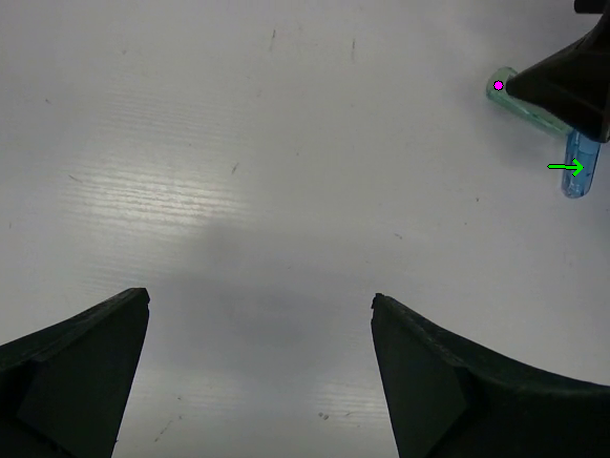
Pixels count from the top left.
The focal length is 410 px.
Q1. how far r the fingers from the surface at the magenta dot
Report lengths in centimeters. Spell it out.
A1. Thirty-one centimetres.

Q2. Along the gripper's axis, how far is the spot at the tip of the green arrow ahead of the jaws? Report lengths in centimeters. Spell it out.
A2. Twenty centimetres.

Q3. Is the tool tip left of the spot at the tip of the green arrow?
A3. Yes.

